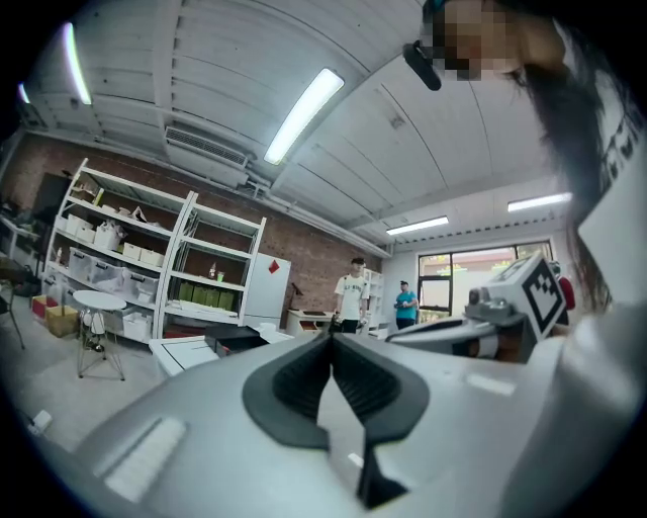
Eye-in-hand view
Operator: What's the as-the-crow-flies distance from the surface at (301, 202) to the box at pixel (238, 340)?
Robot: I'd say 2.98 metres.
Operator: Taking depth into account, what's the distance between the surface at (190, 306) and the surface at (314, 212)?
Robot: 2.96 metres
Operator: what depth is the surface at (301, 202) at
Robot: 3.14 metres from the camera.
